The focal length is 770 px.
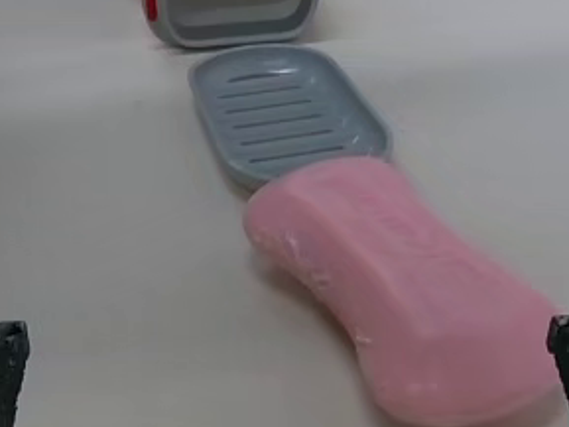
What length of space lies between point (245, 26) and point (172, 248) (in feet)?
0.454

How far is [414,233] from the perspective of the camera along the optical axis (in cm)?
18.7

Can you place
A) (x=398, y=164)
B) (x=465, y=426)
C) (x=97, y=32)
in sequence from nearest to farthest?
(x=465, y=426), (x=398, y=164), (x=97, y=32)

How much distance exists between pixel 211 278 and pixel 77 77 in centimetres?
14.5

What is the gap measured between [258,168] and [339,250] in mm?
69

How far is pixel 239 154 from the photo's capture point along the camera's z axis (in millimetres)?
248

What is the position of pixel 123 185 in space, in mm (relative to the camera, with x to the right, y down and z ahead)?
(-52, -9, 247)

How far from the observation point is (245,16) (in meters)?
0.324

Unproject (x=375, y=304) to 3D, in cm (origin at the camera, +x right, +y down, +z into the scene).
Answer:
(1.9, 2.0, 16.8)

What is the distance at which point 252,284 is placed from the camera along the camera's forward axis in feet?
0.671

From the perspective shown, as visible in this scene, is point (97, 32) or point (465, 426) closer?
point (465, 426)

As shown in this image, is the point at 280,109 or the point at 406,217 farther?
the point at 280,109

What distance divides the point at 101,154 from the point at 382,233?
11.9 centimetres

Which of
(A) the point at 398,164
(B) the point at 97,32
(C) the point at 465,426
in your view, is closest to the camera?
(C) the point at 465,426

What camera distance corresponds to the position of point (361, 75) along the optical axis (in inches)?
11.83

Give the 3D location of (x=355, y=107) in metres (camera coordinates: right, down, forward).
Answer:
(0.024, -0.037, 0.277)

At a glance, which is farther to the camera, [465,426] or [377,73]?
[377,73]

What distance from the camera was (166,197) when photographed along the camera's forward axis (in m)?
0.241

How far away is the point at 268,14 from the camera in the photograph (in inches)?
12.87

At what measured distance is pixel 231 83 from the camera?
294mm

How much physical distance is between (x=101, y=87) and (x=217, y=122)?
67 mm

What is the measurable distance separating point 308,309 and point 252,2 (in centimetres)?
16.8

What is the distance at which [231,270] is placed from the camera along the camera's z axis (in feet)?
0.688
